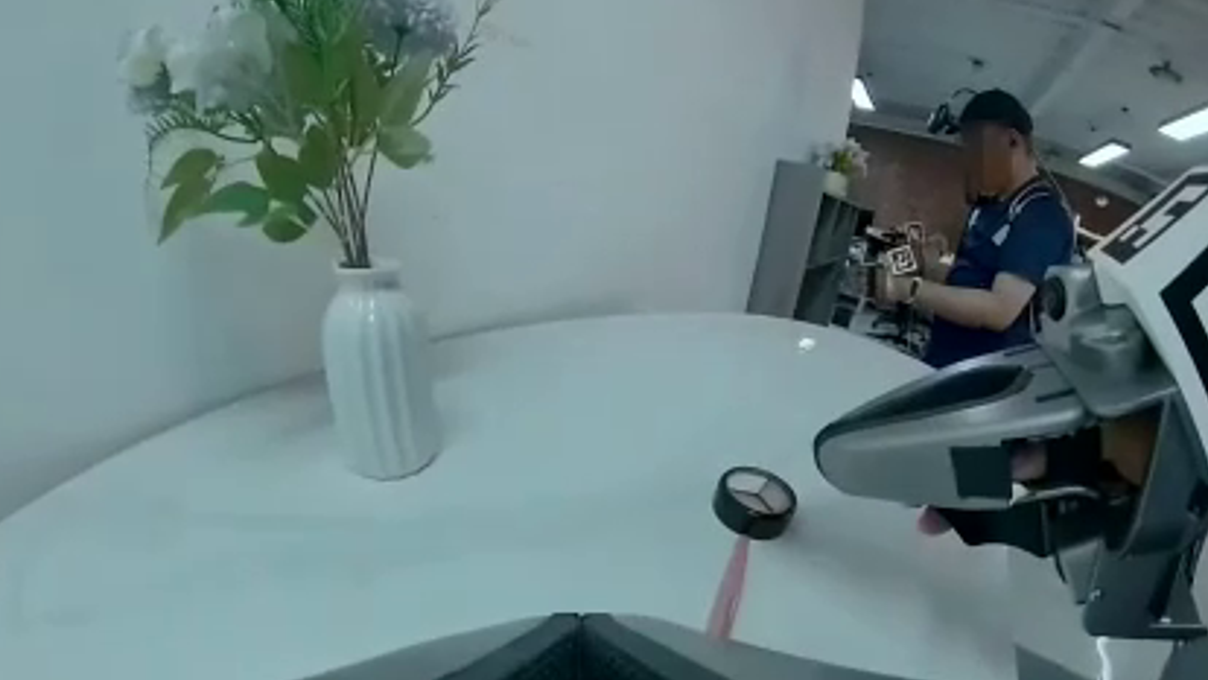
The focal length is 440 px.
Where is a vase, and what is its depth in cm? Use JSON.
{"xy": [374, 348], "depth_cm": 21.7}
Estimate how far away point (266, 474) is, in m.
0.25
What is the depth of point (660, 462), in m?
0.30
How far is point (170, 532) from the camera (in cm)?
19.7
